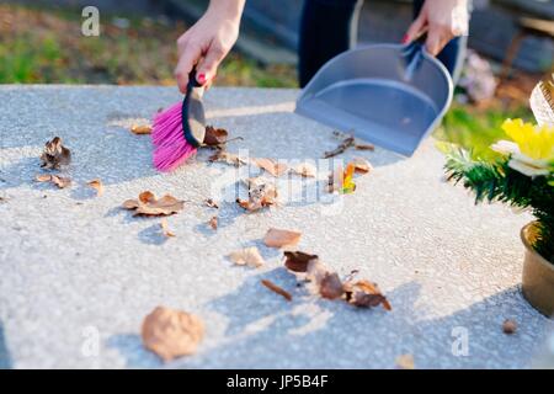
### Depth comparison between the gray plastic dustpan at (381, 95) and the brush bristles at (170, 140): which is farther? Tell me briefly.
The gray plastic dustpan, it's more distant.

### Out of the black brush handle at (193, 113) and the dry brown leaf at (171, 333), which is closer in? Tell me briefly.
The dry brown leaf is the nearer one.

### Can you estimate how far the brush bristles at (170, 140) is from the dry brown leaf at (171, 333)? Answer in cm. Tell me briefly.
Estimated: 40cm.

### Give me the depth of the pink bristle brush at (180, 128). Answer in cm. Tell me briefly.
Around 132cm.

### is the black brush handle at (193, 113) thinner than 1cm across
Nope

### 10cm wide hole, the pink bristle brush at (180, 128) pass or not
Yep

